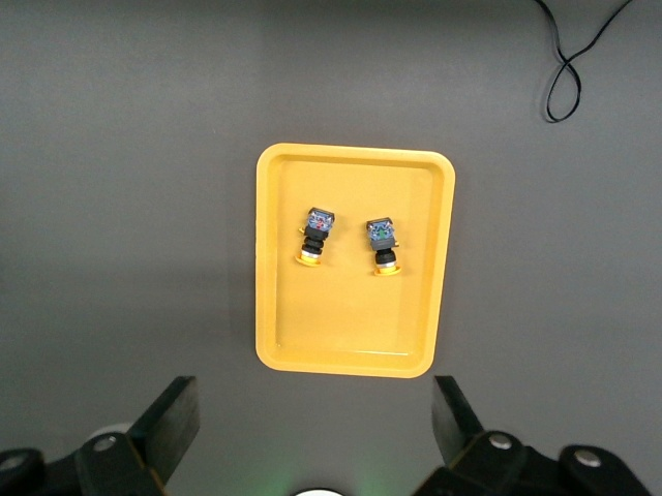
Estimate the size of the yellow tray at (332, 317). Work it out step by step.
Actual span ≈ 33.1 cm
Opposite edges: (344, 373), (357, 148)
Span in the image = √((357 − 344)² + (373 − 148)²) = 225 px
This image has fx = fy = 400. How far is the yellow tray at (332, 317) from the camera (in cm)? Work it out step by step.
Depth = focal length × actual span / span in the image = 400 × 33.1 / 225 = 58.8 cm
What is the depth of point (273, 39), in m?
0.523
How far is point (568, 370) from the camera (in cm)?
61.6
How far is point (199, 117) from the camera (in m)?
0.550
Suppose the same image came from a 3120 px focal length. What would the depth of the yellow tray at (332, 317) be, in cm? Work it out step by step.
Depth = focal length × actual span / span in the image = 3120 × 33.1 / 225 = 459.0 cm
